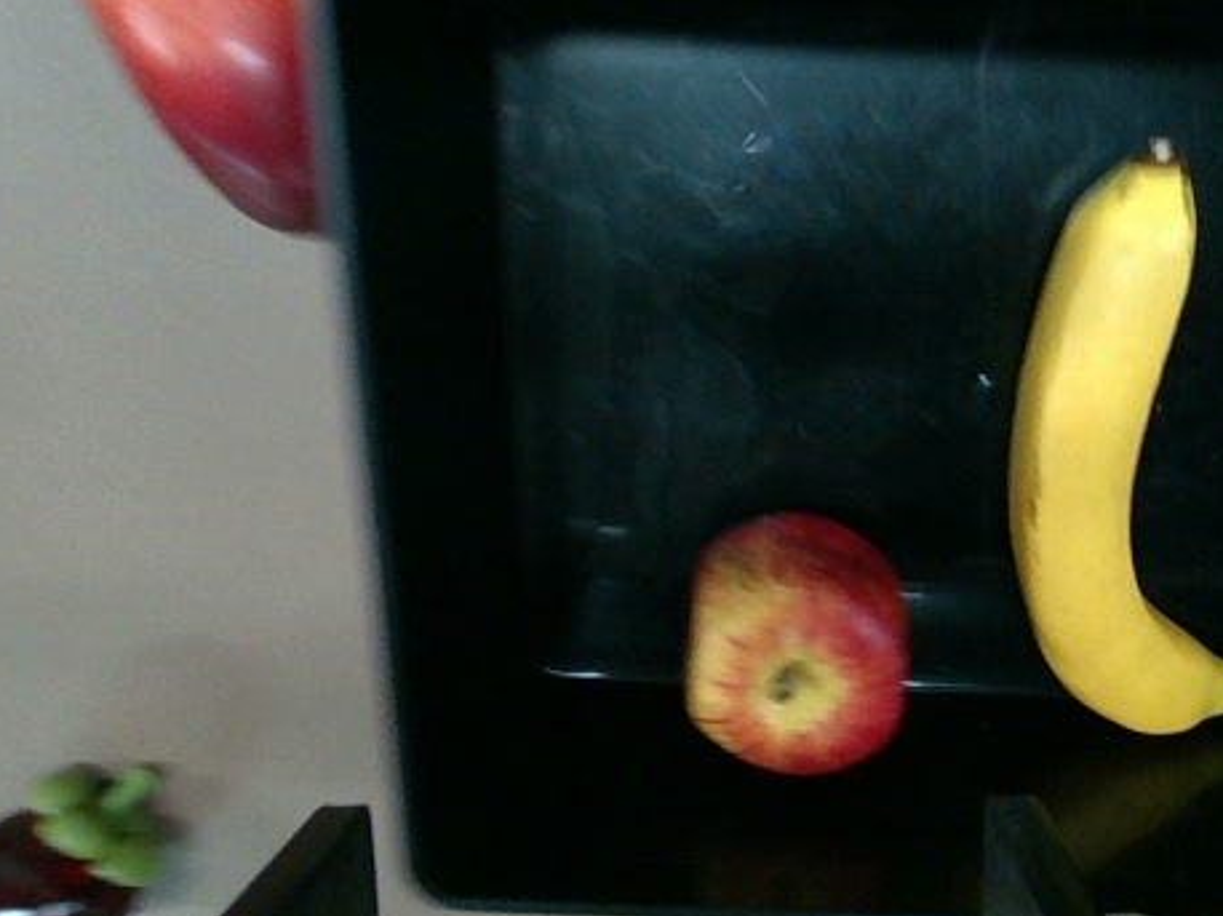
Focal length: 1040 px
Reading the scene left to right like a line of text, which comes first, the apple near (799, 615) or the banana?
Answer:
the apple
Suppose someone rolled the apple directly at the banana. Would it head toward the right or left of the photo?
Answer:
right
